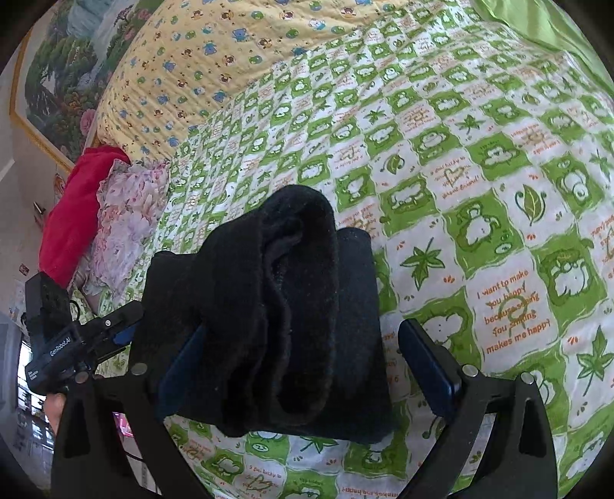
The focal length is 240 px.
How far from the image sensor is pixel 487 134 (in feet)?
0.405

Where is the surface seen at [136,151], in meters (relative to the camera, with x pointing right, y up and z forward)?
(-0.538, 0.323, 0.563)

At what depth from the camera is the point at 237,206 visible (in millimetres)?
306

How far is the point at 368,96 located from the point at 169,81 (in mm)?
510

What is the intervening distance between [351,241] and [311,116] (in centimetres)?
26.6

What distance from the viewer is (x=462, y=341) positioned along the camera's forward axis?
9.0 centimetres

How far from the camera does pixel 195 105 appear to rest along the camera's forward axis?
19.21 inches

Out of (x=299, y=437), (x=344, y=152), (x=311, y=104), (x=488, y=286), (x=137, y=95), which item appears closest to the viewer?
(x=488, y=286)

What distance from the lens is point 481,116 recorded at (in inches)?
5.26

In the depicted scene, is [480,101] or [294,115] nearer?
[480,101]

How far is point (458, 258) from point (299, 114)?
1.085 feet

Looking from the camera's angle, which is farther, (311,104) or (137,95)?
(137,95)

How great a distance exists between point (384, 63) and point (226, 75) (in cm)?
36.6

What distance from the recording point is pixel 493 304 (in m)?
0.086

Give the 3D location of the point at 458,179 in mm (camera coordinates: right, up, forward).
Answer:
(103, 49, 129)

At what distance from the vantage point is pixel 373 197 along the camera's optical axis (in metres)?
0.179

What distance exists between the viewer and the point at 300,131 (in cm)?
31.2
